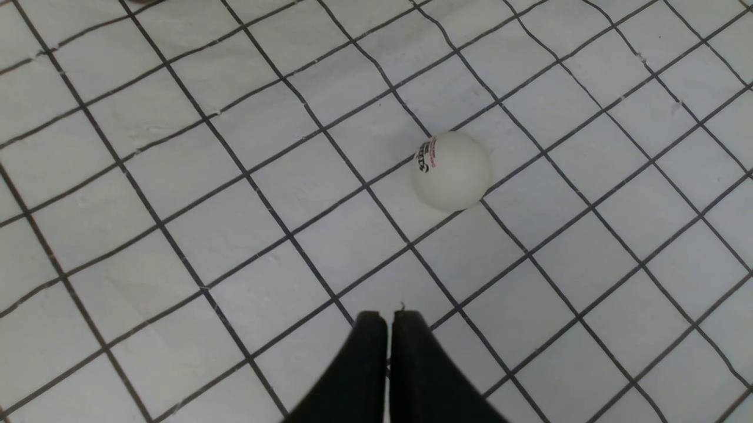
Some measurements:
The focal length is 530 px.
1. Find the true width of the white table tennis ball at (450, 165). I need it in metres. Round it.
0.04 m or so.
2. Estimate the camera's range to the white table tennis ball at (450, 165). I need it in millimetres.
Close to 251 mm.
